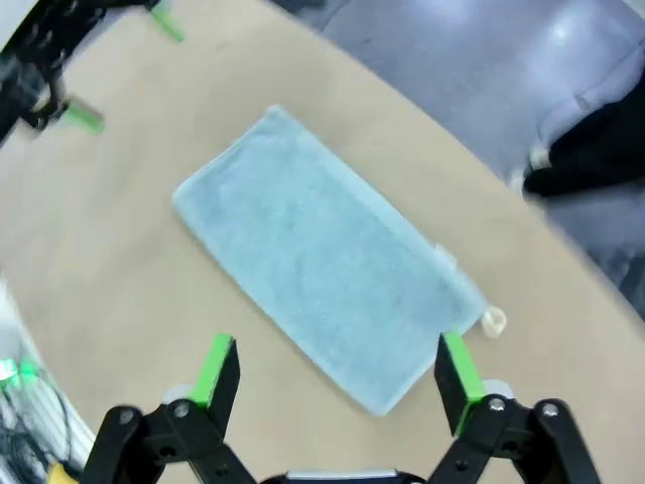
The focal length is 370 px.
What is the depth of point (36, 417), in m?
0.510
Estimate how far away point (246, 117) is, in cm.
43.2
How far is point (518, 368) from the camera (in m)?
0.356
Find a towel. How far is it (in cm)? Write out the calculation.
Position in the image: (323, 258)
Opposite edges: (268, 314), (382, 198)
Apparent size = sqrt((382 - 268)^2 + (314 - 198)^2) = 163 px
Real size ≈ 17.8 cm
Depth = focal length * real size / apparent size = 370 * 17.8 / 163 = 40.4 cm
